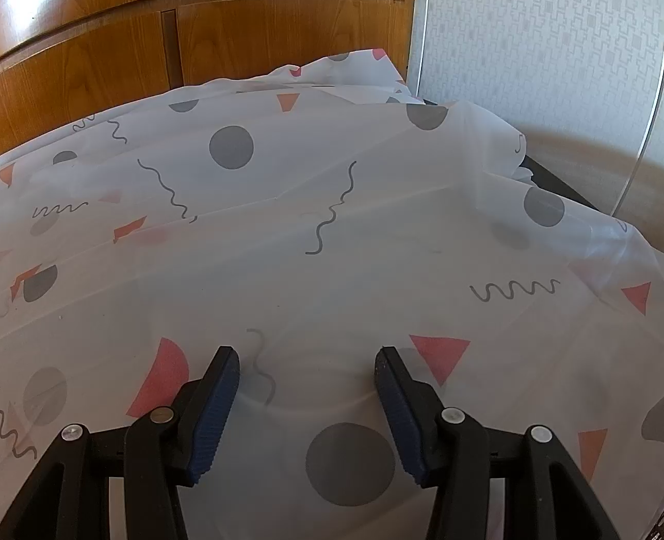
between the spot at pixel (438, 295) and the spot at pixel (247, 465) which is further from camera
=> the spot at pixel (438, 295)
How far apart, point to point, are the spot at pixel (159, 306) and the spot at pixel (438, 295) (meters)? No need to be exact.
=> 0.14m
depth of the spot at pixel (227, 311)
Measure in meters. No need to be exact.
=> 0.14m
